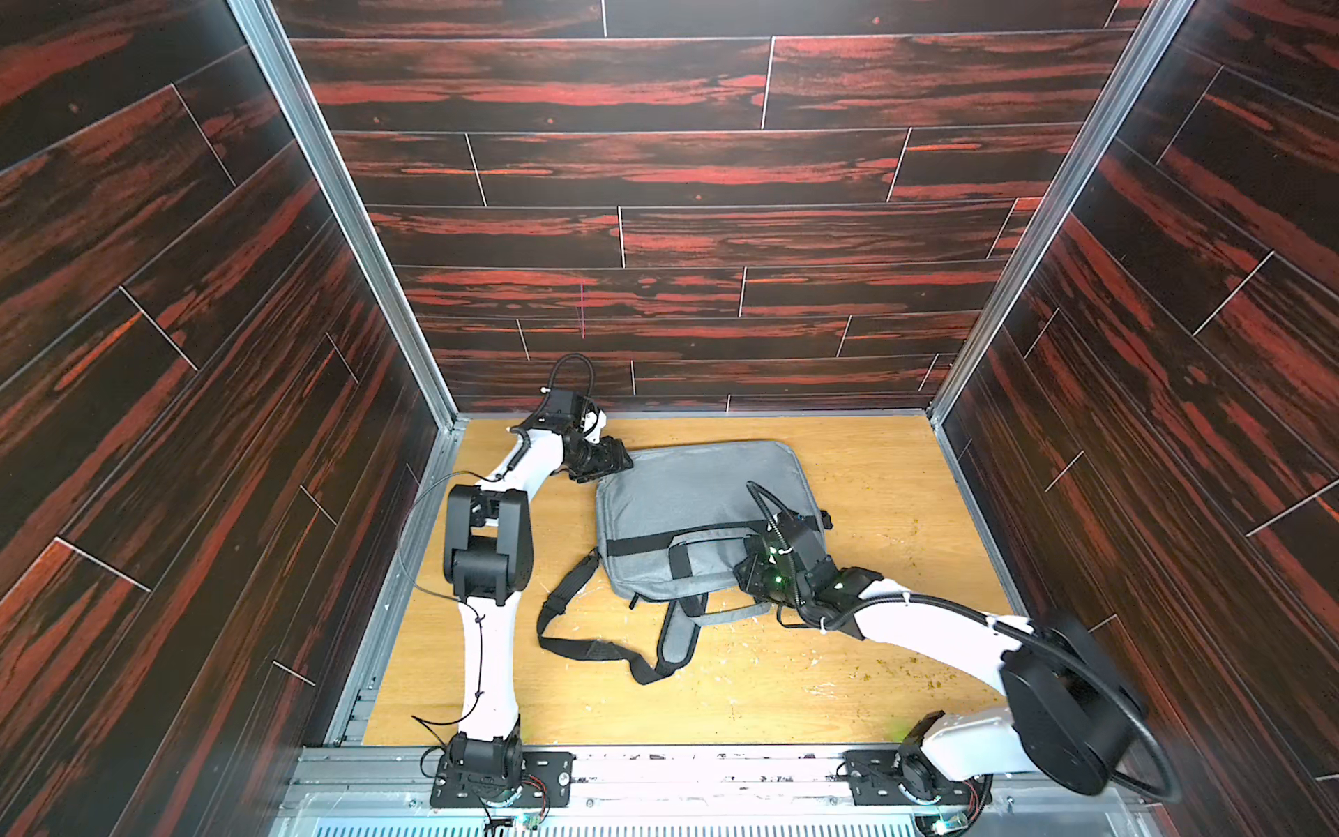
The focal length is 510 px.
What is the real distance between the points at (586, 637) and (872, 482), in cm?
67.5
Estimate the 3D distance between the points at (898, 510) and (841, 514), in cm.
12.1
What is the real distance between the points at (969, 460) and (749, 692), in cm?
72.4
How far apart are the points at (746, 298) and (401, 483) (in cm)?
80.2
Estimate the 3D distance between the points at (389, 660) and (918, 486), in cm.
107.7
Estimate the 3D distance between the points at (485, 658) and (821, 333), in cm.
86.6
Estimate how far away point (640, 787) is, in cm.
75.5
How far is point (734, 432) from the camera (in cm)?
120.0
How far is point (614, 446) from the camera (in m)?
0.965
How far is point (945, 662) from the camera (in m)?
0.533
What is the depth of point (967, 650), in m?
0.492
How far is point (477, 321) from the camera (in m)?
1.056
